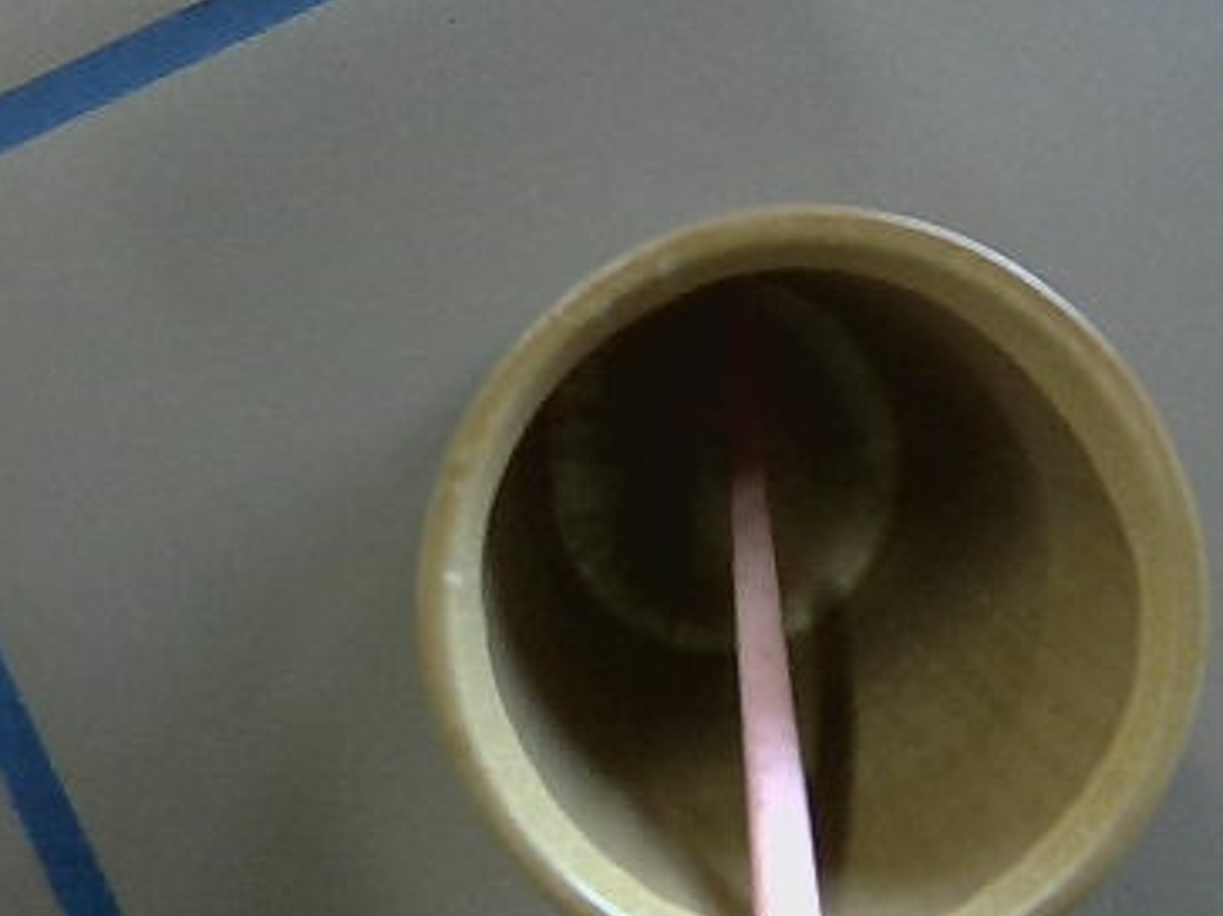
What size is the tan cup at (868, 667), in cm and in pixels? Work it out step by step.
Actual span ≈ 8.1 cm
Endpoints: (564, 303), (1067, 906)
Span in the image = √((1067 − 564)² + (906 − 303)²) = 785 px
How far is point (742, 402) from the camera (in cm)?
27.8
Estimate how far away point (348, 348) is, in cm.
28.9
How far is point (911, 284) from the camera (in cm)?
16.8
